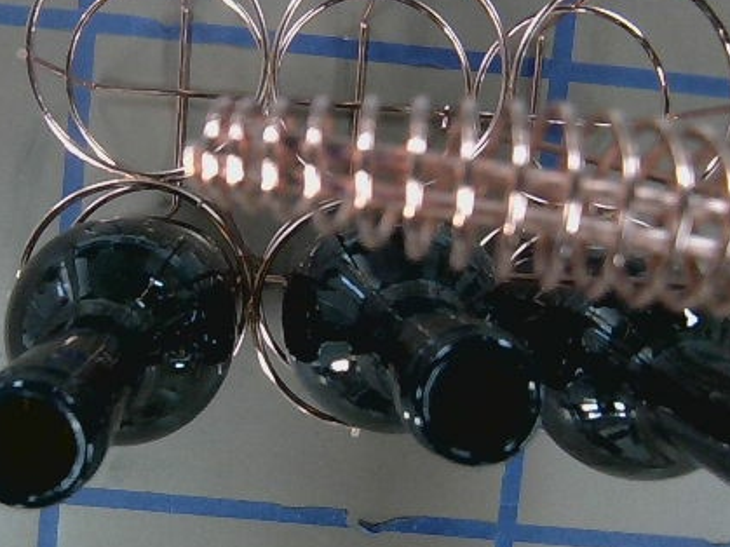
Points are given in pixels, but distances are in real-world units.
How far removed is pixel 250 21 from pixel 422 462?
239mm

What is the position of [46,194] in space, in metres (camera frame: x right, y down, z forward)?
(-0.159, -0.040, 0.391)

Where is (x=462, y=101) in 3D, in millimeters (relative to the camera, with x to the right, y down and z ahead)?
(48, -85, 405)

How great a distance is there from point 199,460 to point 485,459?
0.923 ft

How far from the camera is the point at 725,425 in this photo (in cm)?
19.8

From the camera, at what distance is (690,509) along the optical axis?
0.44m

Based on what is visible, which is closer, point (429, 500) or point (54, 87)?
point (54, 87)

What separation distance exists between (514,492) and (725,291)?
12.94 inches

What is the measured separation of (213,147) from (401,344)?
3.82 inches

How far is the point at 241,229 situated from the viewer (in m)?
0.40

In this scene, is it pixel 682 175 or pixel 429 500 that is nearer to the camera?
pixel 682 175

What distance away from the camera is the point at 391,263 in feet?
0.78

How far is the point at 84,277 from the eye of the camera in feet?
0.75

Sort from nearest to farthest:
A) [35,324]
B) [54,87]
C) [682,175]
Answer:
[682,175] → [35,324] → [54,87]

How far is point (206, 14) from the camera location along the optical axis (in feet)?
1.28

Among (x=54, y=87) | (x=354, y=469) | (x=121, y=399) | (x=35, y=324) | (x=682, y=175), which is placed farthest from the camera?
(x=354, y=469)

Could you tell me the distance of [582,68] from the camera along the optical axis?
0.41 metres

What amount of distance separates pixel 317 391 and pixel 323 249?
45 mm

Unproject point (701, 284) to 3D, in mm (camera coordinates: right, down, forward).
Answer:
(49, 2, 122)

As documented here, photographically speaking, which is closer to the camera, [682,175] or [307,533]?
[682,175]

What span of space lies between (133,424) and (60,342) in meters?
0.07

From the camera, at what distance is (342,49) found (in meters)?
0.40

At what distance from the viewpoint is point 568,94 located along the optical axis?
41.4 centimetres
